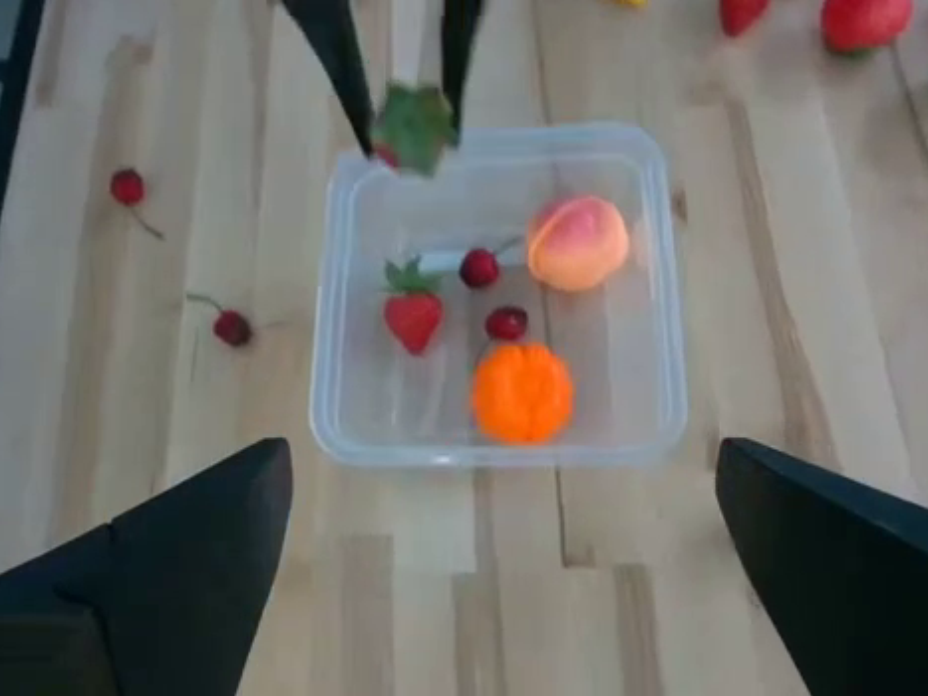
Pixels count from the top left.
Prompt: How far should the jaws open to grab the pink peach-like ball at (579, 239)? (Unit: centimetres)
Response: About 5.3 cm, judging by the image.

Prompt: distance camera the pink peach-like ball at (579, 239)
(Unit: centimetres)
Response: Close to 32.9 cm.

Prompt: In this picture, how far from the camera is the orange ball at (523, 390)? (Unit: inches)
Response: Its depth is about 12.5 in.

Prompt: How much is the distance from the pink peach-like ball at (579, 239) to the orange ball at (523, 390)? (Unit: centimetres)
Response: Straight line: 8.2 cm.

